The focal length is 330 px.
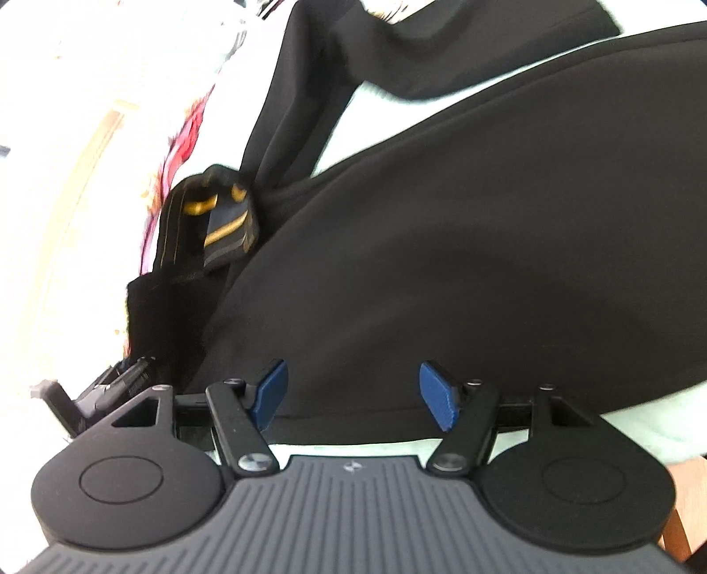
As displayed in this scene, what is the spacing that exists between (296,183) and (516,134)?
8.52 inches

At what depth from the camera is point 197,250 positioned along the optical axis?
449 millimetres

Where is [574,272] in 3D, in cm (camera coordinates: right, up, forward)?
(10.5, 0.8, 13.3)

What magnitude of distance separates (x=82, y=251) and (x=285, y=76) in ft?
3.08

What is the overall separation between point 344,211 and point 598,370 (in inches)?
8.29

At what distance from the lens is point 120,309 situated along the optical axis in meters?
0.74

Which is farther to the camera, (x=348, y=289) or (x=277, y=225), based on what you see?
(x=277, y=225)

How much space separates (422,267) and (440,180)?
0.06 meters

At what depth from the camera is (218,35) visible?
1687mm

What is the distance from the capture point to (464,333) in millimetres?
169

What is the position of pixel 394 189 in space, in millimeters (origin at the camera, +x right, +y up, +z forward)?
(28, 72, 228)

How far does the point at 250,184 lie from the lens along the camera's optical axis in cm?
36.3

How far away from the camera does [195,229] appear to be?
430 millimetres

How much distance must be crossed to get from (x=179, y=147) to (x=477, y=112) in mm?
1243

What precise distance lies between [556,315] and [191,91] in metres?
1.63

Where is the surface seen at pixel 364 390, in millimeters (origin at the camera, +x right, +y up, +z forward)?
(6, -66, 208)

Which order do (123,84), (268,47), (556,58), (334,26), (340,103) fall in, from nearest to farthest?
(556,58), (334,26), (340,103), (268,47), (123,84)

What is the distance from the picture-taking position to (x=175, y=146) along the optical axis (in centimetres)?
106.1

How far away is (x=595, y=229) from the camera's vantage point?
12.7cm

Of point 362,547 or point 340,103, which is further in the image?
point 340,103

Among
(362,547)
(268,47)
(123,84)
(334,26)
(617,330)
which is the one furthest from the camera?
(123,84)

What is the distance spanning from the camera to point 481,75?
20.0 cm

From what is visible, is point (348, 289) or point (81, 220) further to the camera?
point (81, 220)
